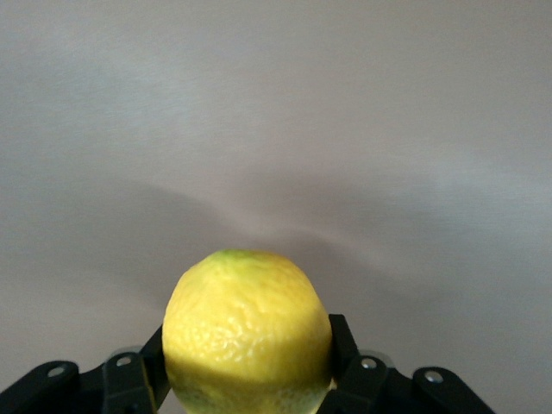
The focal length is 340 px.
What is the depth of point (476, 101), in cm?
19.9
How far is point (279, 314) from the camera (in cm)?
11.9
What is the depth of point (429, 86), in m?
0.20
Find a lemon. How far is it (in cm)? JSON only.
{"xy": [247, 329], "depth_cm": 11.4}
